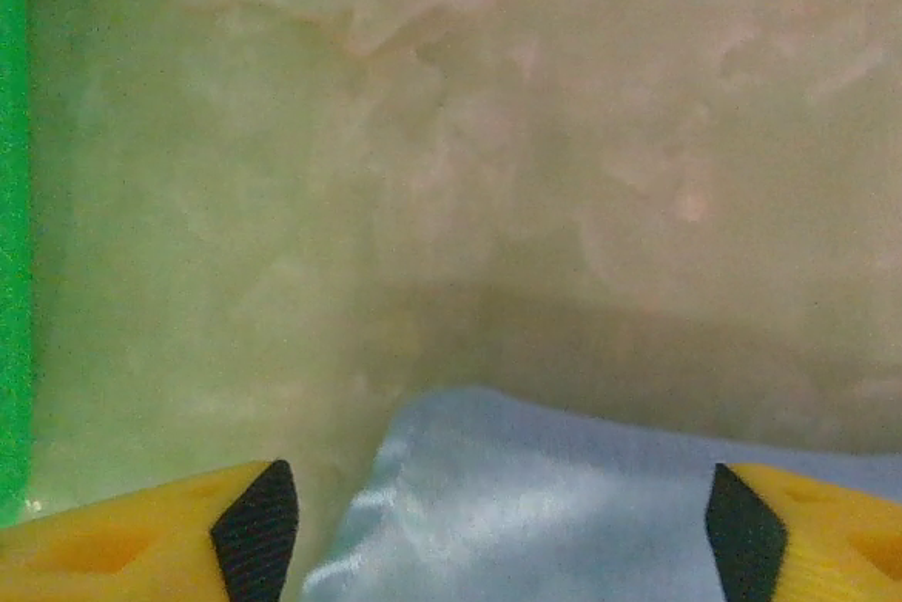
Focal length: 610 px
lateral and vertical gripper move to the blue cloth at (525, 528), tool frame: 6 millimetres right, then 49 millimetres down
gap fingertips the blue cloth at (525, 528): 54 millimetres
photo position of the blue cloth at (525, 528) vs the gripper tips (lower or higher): lower
